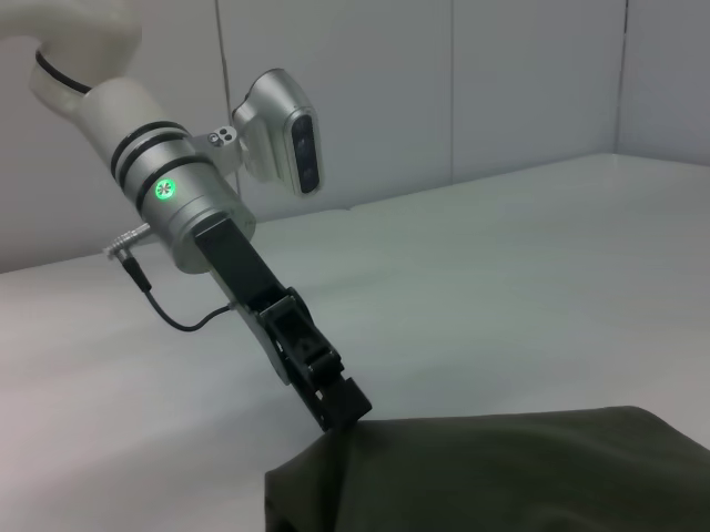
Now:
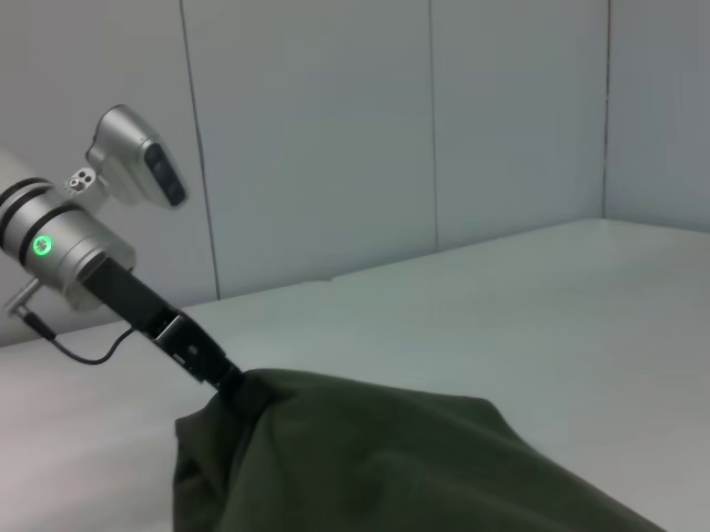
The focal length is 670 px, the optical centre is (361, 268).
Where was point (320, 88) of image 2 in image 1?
[341, 17]
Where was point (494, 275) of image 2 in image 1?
[508, 205]
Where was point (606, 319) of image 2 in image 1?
[615, 245]
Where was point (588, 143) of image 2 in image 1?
[604, 78]
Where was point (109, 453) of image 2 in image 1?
[157, 353]
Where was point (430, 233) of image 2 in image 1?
[446, 165]
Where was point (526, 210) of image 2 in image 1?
[540, 144]
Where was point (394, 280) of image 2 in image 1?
[411, 210]
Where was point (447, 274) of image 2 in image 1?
[462, 204]
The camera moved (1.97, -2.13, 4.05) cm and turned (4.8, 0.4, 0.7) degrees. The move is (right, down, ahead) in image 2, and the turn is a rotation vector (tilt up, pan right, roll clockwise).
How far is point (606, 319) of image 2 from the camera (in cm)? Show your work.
Same point in image 1: (615, 245)
Lens distortion: small
Without the rotation = (615, 245) rotated by (-4.8, -0.4, -0.7) degrees = (610, 298)
Shift in y = 298 - 319 = -21 px
Pixels from centre = 298 - 268 = 30 px
Depth = (focal length × move down - pixels from centre × move ahead) / shift = (670 × (-2.13) - 30 × 4.05) / (-21) = (-1427.1 - 121.5) / (-21) = -1548.6 / (-21) = 73.7 cm
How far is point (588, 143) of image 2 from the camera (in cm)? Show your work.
Same point in image 1: (604, 78)
Lens distortion: small
Without the rotation = (604, 78) rotated by (-4.8, -0.4, -0.7) degrees = (592, 135)
Shift in y = 135 - 143 = -8 px, too small to triangulate
Depth by eye ≈ 123.5 cm
